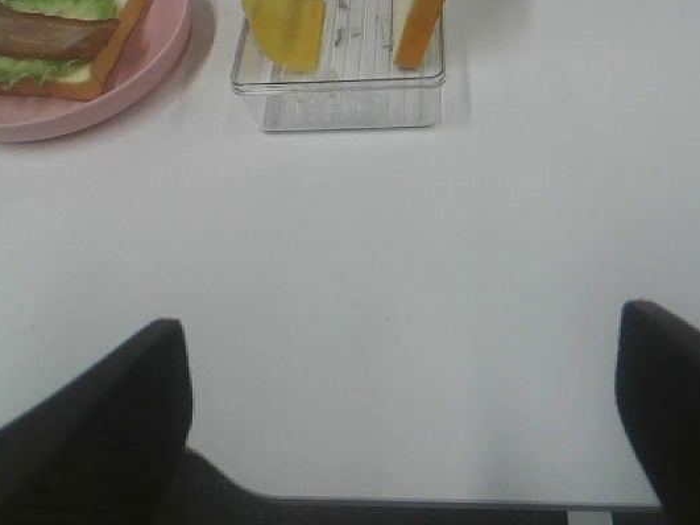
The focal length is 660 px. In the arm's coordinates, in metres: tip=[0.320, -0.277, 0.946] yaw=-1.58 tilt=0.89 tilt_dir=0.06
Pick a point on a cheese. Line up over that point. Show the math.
Cheese: pixel (284, 5)
Where the gripper would land: (419, 486)
Error right in the image ≈ -0.093 m
Error up in the image ≈ 0.330 m
Image right, in the arm's axes = (cos(yaw), sin(yaw)) = (cos(-1.58), sin(-1.58)) = (-0.009, -1.000)
Image up, in the arm's axes = (-sin(yaw), cos(yaw)) = (1.000, -0.009)
Move = error right × image right + error up × image up = -0.093 × (-0.009, -1.000) + 0.330 × (1.000, -0.009) = (0.331, 0.090) m
Goal = tip + move = (0.320, -0.277) + (0.331, 0.090) = (0.651, -0.187) m
Length of the move = √(0.331² + 0.090²) = 0.343 m
Already lined up (within 0.02 m)? 0.343 ≥ 0.02, so no
